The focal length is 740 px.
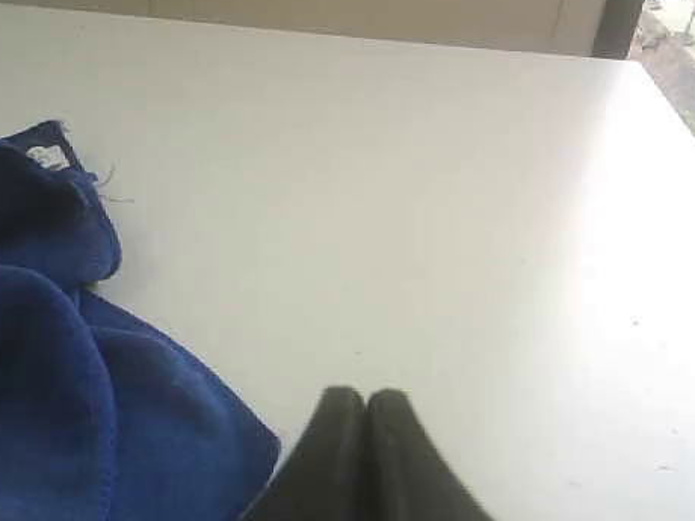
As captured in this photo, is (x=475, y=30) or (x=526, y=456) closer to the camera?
(x=526, y=456)

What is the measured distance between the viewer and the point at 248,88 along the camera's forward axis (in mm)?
614

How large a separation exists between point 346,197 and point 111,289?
16.7 cm

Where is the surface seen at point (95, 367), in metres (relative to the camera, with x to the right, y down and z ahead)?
(-0.107, 0.046, 0.322)

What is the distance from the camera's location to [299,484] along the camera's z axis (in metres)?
0.087

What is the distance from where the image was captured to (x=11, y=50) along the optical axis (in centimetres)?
62.5

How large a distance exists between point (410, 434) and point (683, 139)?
23.48 inches

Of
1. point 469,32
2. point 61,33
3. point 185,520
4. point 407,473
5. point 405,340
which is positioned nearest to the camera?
point 407,473

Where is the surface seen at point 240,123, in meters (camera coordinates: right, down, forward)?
(-0.080, -0.104, 0.562)

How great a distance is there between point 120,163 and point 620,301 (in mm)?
326

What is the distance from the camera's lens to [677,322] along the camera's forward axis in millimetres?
413

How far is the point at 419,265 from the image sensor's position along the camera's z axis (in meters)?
0.434

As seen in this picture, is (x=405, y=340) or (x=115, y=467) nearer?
(x=115, y=467)

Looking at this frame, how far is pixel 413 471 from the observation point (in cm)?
9.0

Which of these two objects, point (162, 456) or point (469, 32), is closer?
point (162, 456)

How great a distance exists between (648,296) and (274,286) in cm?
21.6

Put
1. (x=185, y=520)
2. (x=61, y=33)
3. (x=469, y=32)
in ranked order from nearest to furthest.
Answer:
1. (x=185, y=520)
2. (x=61, y=33)
3. (x=469, y=32)

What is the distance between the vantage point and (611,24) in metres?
1.243

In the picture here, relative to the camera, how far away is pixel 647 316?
1.359 feet

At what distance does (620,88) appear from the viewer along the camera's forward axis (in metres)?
0.700

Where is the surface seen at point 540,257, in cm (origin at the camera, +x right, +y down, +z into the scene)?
(11.8, -0.2, 45.4)

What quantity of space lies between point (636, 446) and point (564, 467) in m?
0.039

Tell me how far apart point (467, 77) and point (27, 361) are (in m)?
0.485
